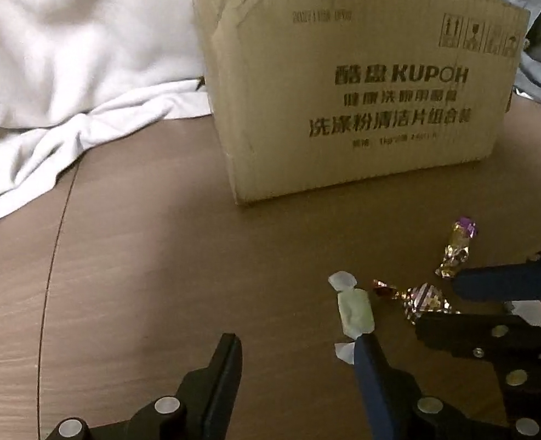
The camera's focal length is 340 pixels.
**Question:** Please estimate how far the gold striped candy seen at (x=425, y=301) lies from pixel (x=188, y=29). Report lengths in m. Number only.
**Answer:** 0.298

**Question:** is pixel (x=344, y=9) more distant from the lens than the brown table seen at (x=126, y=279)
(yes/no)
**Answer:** No.

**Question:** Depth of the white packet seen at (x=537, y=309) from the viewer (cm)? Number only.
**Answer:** 15.0

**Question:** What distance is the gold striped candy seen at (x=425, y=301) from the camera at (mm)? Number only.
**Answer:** 157

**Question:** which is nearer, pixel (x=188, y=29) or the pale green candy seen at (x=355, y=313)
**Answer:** pale green candy seen at (x=355, y=313)

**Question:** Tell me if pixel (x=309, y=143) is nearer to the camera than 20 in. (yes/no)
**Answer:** Yes.

